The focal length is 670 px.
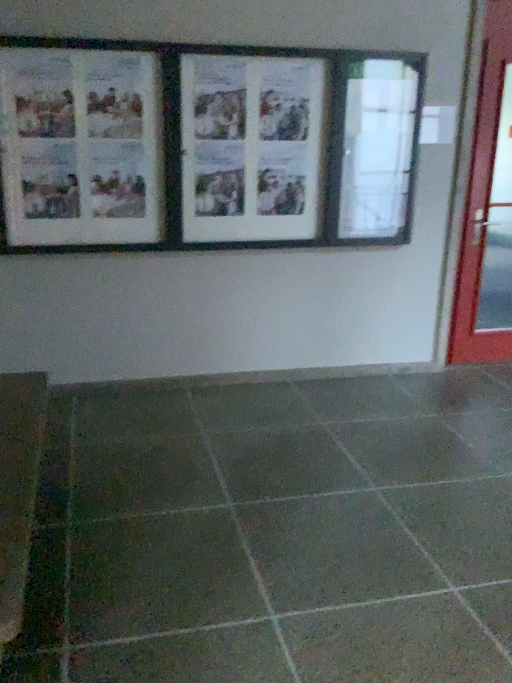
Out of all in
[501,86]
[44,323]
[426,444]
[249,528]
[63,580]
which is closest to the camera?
[63,580]

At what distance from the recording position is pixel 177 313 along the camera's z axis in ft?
13.3

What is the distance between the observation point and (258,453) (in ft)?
11.1

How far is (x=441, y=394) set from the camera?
13.7ft

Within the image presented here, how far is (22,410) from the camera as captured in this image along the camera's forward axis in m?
2.69

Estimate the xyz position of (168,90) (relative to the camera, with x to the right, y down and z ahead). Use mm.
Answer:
(-484, -1392, 3622)

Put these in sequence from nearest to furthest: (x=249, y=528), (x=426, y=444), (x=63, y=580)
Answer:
(x=63, y=580) < (x=249, y=528) < (x=426, y=444)

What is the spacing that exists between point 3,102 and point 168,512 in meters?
2.27

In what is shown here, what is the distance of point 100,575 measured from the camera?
2448 millimetres

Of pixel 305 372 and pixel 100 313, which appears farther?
pixel 305 372

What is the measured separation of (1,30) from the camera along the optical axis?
3.33 metres

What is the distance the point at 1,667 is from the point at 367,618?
1.16 meters

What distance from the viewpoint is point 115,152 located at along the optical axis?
3.66m

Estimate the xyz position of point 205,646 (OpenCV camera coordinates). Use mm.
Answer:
(-159, 964, 2146)

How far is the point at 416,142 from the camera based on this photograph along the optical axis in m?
4.08

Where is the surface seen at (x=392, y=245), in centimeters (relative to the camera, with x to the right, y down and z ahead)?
(87, -62, 425)

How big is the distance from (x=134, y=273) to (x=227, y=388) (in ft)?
3.00

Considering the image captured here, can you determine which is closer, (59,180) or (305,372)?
(59,180)

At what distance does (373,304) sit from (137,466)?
1.95 metres

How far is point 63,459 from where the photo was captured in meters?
3.21

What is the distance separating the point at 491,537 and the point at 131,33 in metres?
3.02

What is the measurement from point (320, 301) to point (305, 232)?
464 millimetres
